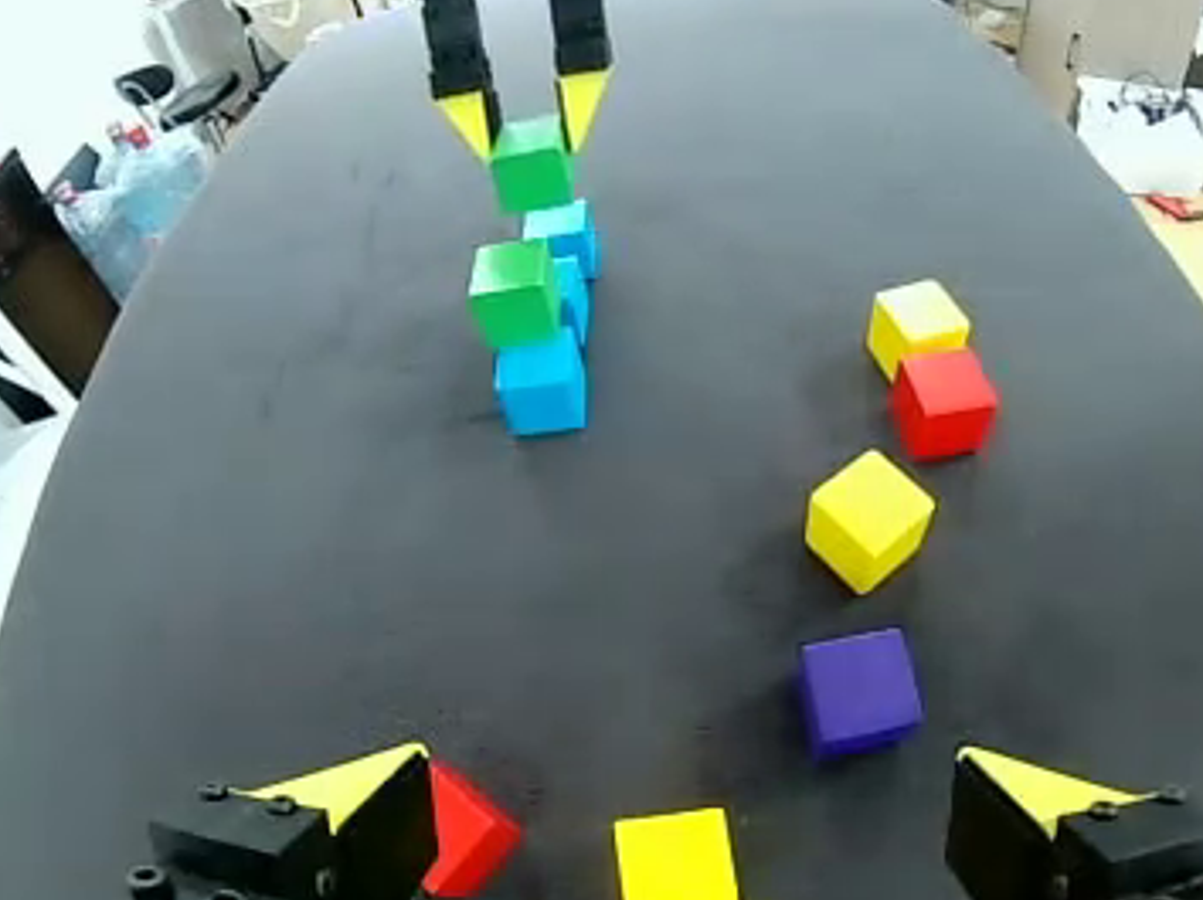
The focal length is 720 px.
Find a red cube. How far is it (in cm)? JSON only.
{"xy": [946, 395], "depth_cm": 24.7}
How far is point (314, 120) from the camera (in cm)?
49.7
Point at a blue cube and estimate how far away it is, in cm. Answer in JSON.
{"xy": [538, 378], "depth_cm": 26.5}
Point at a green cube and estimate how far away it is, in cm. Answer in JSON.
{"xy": [514, 280], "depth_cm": 25.2}
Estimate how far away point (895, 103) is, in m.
0.421
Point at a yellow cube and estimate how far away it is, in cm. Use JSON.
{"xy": [871, 514], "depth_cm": 22.3}
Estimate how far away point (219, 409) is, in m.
0.316
